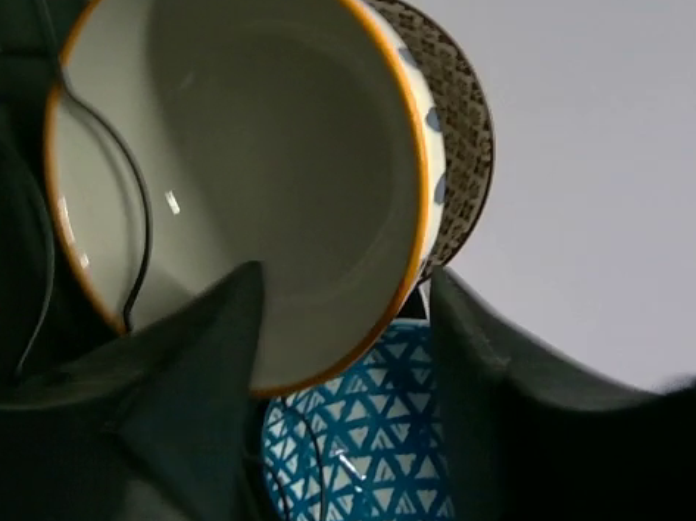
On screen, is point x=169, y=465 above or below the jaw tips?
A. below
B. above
A. below
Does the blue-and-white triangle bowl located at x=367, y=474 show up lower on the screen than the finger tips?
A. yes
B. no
A. yes
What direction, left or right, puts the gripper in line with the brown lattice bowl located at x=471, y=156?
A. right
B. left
A. right
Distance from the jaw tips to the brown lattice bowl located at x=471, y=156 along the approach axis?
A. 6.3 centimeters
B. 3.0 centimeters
A. 6.3 centimeters
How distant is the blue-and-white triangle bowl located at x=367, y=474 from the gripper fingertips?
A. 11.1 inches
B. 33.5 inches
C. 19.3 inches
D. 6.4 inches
D. 6.4 inches
